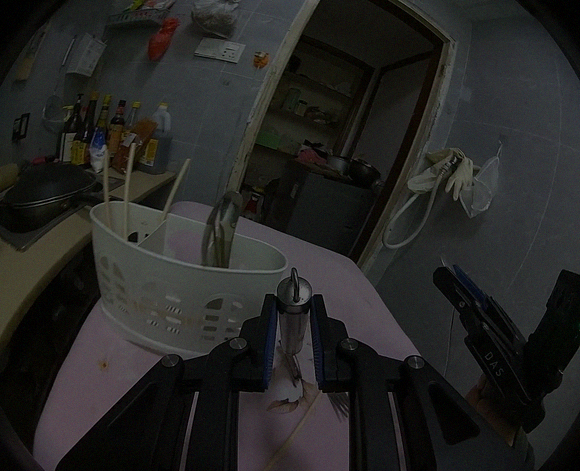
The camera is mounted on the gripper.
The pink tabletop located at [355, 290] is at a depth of 17.5 inches.
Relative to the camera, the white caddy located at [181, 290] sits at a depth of 5.9 inches.
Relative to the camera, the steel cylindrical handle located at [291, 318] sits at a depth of 4.6 inches.
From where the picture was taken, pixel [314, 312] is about 4.2 inches away.
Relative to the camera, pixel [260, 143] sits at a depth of 70.0 inches.
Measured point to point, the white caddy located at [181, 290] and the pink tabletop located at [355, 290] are 14.6 inches apart.
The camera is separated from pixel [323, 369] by 2.8 inches.
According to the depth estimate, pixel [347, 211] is 53.3 inches from the camera.
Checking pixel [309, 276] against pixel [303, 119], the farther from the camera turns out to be pixel [303, 119].
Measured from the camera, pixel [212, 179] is 30.9 inches away.
